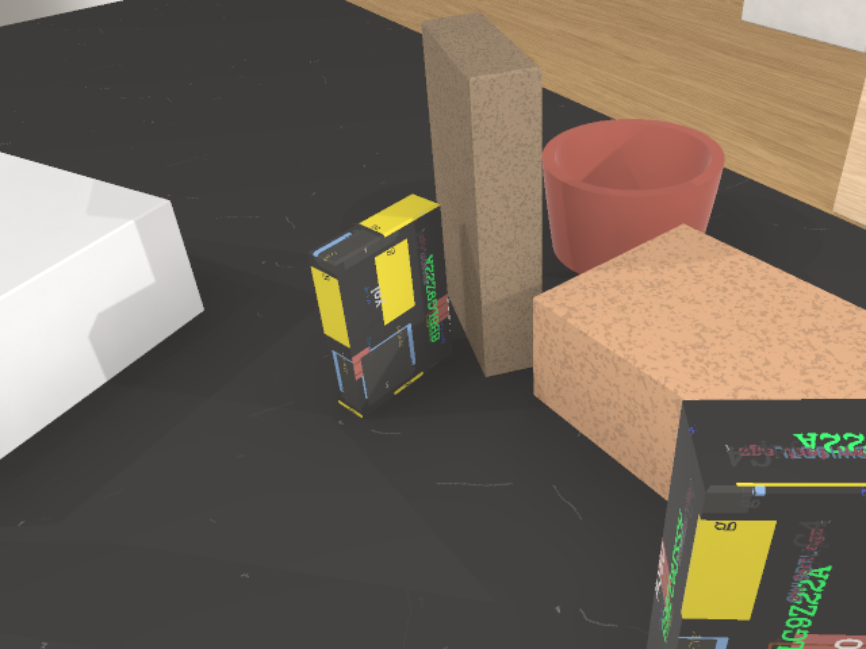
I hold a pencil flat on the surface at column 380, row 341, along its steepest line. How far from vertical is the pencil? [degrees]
0 degrees.
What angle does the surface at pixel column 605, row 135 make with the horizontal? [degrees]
85 degrees.
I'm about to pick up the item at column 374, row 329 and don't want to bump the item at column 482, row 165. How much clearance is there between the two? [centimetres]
0.7 cm.
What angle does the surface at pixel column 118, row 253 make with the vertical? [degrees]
0 degrees.
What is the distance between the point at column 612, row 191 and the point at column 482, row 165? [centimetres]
8.1 cm.
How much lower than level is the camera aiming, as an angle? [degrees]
37 degrees.
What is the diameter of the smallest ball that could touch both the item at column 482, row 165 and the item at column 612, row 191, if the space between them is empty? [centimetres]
2.6 cm.
